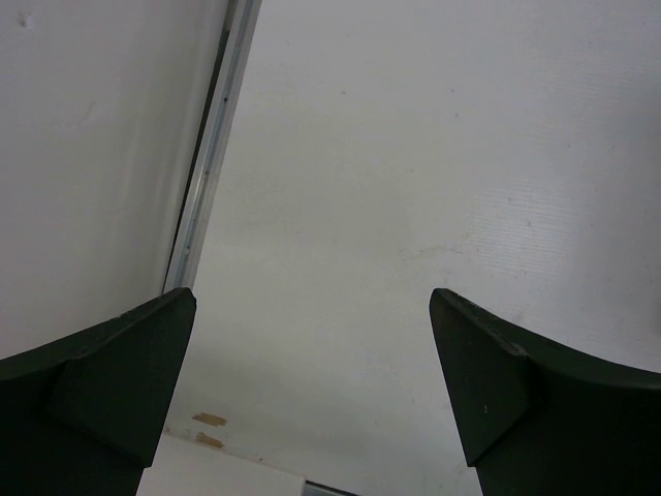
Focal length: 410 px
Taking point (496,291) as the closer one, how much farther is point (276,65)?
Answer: 0.053 m
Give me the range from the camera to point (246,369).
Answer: 0.352 m
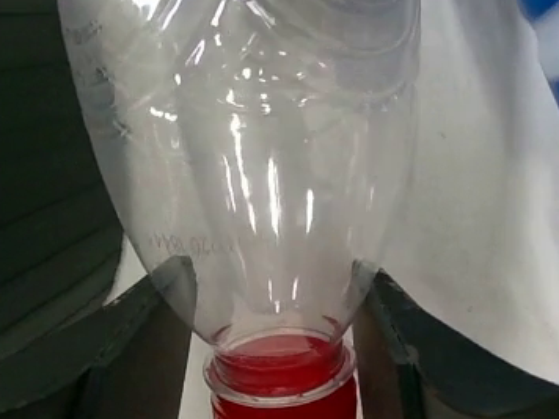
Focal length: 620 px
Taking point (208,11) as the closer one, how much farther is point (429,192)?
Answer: 0.060 m
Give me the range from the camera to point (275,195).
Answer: 0.095 m
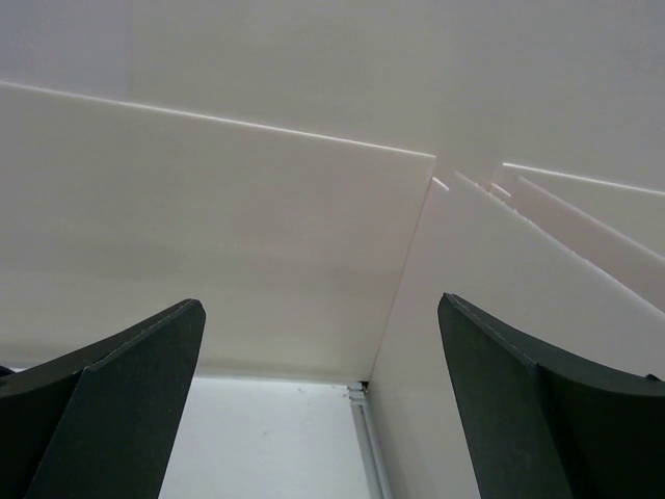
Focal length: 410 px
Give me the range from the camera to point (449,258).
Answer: 0.681 m
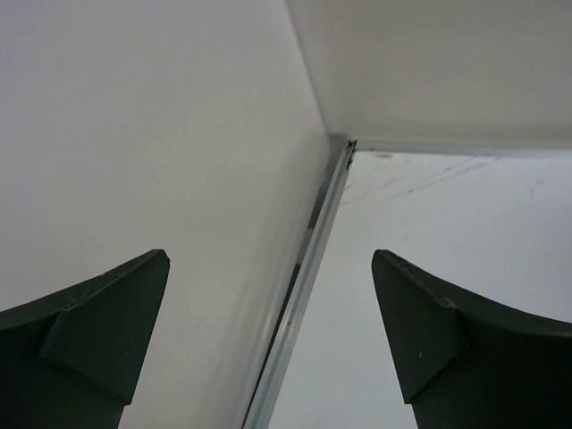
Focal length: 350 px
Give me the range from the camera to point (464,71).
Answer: 0.508 m
